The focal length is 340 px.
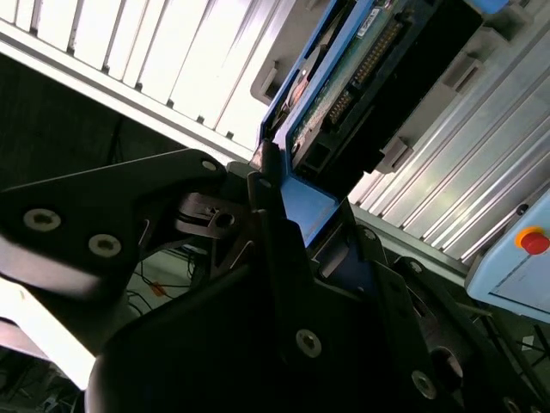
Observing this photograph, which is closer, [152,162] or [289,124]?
[152,162]

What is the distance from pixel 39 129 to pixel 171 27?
3.904 feet

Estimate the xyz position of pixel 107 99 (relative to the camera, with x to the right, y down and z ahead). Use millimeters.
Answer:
(-196, -124, 399)

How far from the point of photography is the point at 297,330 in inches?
2.66

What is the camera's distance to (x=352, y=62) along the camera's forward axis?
126mm

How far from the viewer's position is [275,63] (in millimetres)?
369

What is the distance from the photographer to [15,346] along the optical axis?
0.266ft

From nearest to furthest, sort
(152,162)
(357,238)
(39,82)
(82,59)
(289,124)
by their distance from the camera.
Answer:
1. (152,162)
2. (357,238)
3. (289,124)
4. (82,59)
5. (39,82)

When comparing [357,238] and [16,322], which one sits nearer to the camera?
[16,322]

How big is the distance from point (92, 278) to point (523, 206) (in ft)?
1.737

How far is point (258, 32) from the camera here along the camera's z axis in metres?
0.362

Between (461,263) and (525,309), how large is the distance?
0.126 metres

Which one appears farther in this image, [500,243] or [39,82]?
[39,82]

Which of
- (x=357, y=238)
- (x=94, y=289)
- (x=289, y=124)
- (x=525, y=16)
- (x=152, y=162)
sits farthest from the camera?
(x=525, y=16)

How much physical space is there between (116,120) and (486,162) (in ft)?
3.912

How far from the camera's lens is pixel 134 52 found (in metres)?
0.374

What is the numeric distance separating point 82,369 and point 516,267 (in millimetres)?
562

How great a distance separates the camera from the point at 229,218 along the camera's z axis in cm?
11.0

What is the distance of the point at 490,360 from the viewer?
0.305 ft

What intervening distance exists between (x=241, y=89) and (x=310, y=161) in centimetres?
29.0

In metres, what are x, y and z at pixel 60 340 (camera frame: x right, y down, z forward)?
(-0.041, 0.026, 0.065)

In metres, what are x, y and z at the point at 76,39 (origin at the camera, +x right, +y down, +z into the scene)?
(-0.216, -0.180, 0.367)

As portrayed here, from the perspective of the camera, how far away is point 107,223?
74 mm
